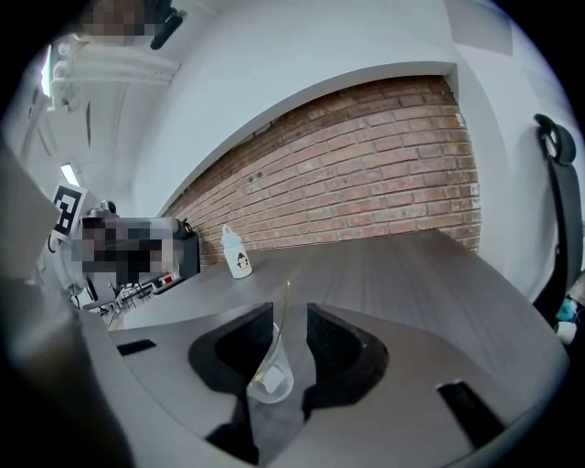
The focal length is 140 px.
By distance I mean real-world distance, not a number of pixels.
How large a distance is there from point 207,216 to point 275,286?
98.3 centimetres

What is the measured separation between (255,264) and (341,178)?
0.555 metres

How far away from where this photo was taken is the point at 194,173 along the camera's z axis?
82.8 centimetres

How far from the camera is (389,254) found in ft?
1.266

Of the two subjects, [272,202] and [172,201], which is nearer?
[272,202]

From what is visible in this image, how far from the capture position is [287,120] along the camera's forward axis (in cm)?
57.0

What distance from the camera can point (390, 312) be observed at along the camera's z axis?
0.667 feet

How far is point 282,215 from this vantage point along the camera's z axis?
74.0cm

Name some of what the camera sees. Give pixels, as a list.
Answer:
- cup (265, 370)

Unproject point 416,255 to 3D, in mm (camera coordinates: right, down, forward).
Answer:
(372, 60, 327)

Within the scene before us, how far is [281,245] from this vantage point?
0.799 meters

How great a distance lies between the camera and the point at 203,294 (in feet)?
1.499

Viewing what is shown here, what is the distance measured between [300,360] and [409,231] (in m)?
0.620

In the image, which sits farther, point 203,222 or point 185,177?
point 203,222

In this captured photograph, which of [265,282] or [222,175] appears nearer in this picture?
[265,282]

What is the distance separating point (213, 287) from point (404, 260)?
0.678m

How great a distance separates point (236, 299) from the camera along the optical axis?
0.387 meters

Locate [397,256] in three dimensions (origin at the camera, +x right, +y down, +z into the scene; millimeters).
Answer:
(325, 65, 363)
